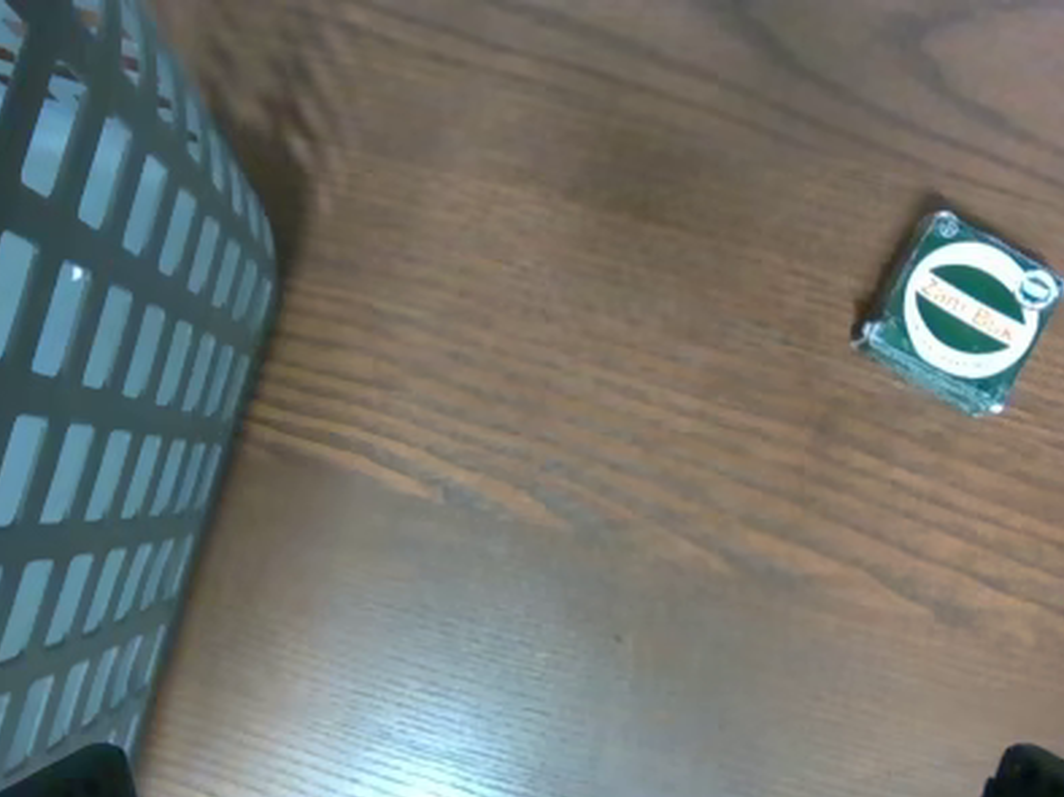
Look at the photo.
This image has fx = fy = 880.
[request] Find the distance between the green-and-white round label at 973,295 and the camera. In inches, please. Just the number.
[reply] 14.1
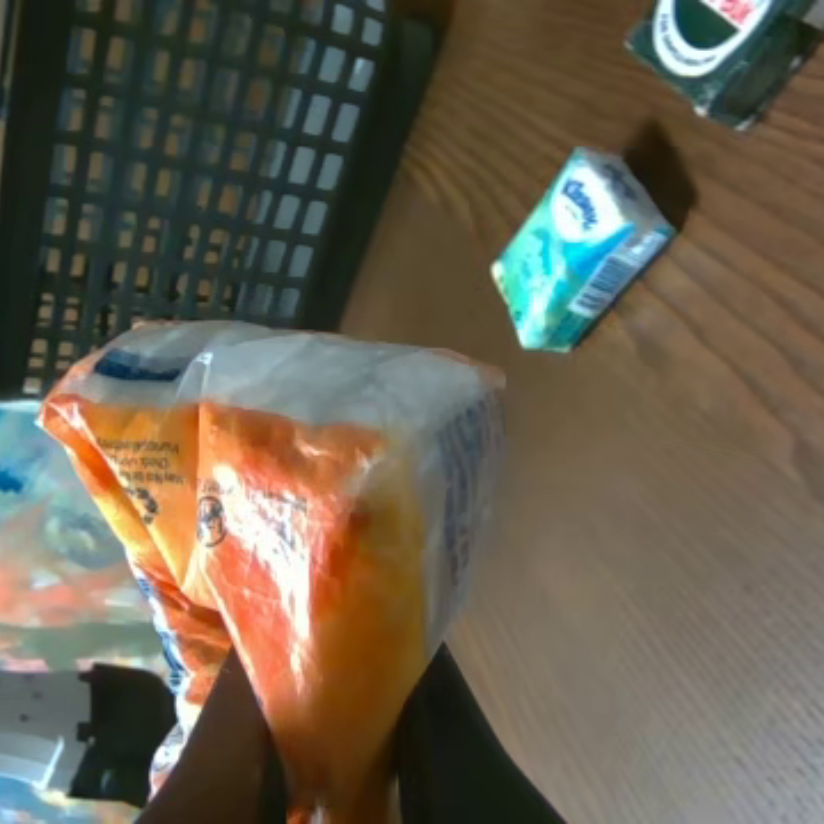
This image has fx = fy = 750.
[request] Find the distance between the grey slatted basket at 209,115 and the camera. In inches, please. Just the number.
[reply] 19.5
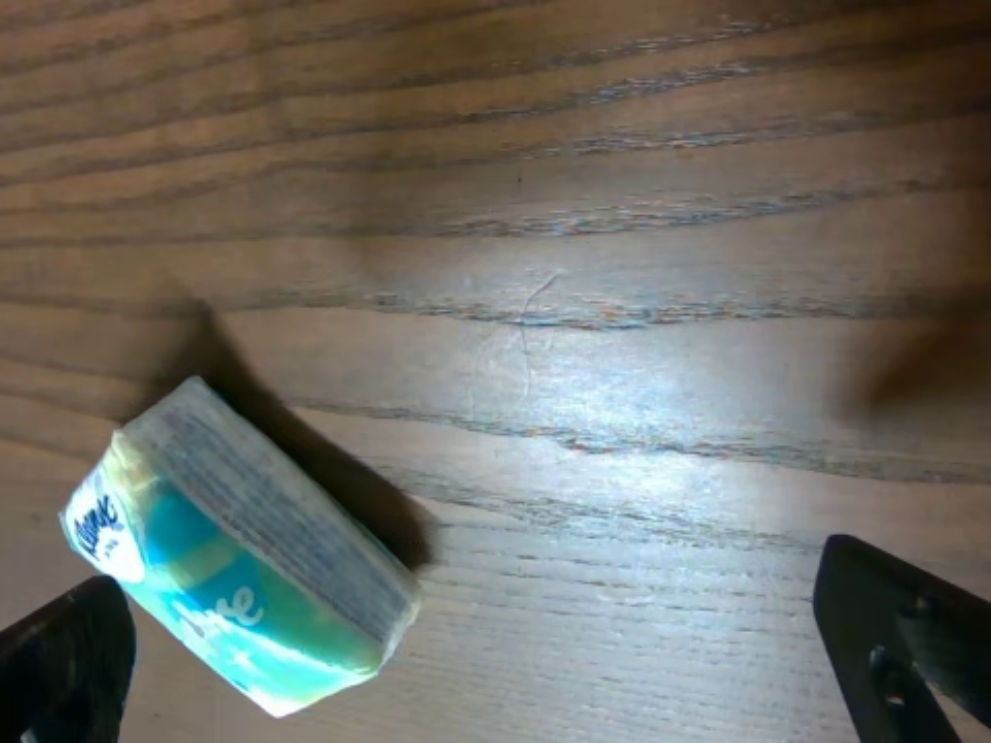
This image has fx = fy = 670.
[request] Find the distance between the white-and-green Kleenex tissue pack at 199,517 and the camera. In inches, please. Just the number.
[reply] 5.3
